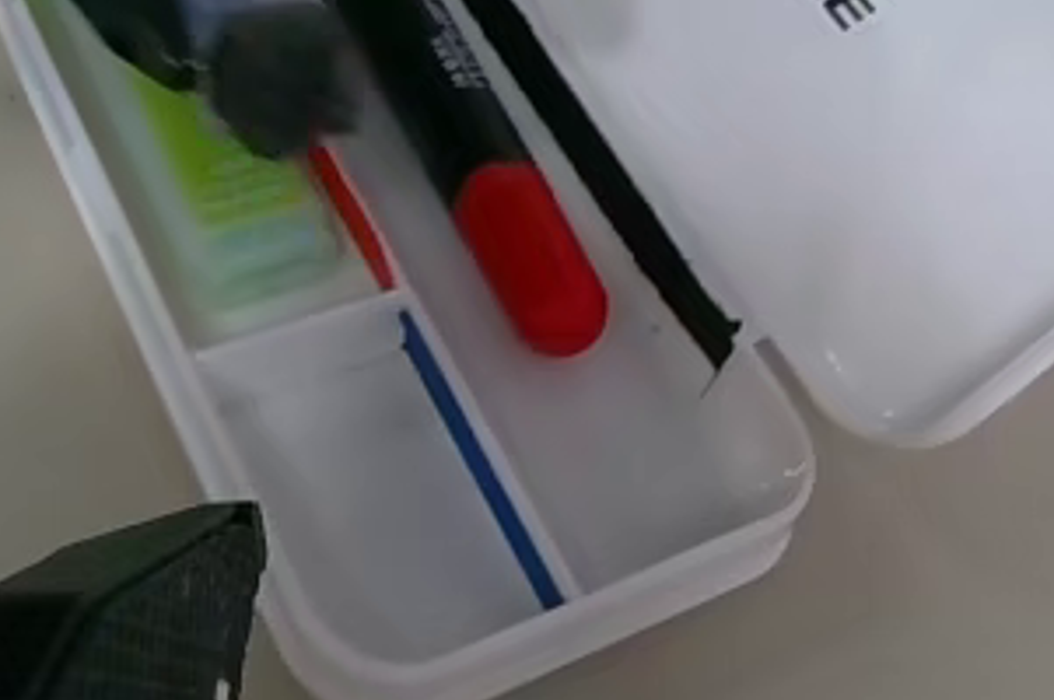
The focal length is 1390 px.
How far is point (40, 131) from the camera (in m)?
0.255
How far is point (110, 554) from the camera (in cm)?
8.5
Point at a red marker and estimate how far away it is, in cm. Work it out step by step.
Pixel: (460, 131)
Opposite edges: (403, 122), (485, 76)
Apparent size = sqrt((485 - 403)**2 + (122 - 76)**2) = 94 px
Physical size ~ 1.7 cm
Depth = focal length * physical size / apparent size = 1390 * 1.7 / 94 = 25.1 cm
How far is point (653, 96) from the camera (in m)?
0.256
